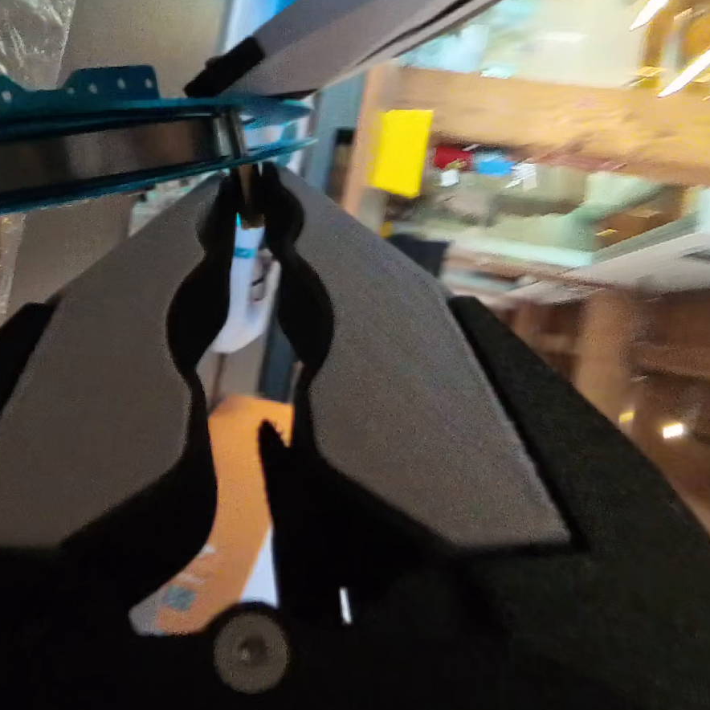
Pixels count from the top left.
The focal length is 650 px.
1. Looking at this photo, is the spot at 688,136 farther from the camera than the spot at 320,28? (yes/no)
Yes.
2. Work out how much farther the spot at 638,216 lies from the camera than the spot at 399,365 does.
Along the optical axis, the spot at 638,216 is offset behind the spot at 399,365 by 4.85 meters.
3. farther from camera: the spot at 99,448 or the spot at 38,65?
Between the spot at 99,448 and the spot at 38,65, the greater distance from the camera belongs to the spot at 38,65.
4. Give me the direct distance from the spot at 38,65 to the spot at 688,136.
Straight-line distance, the spot at 38,65 to the spot at 688,136: 2.78 meters.
5. I want to know how far the spot at 99,448 is from the spot at 399,365.
The direct distance between the spot at 99,448 and the spot at 399,365 works out to 0.04 meters.
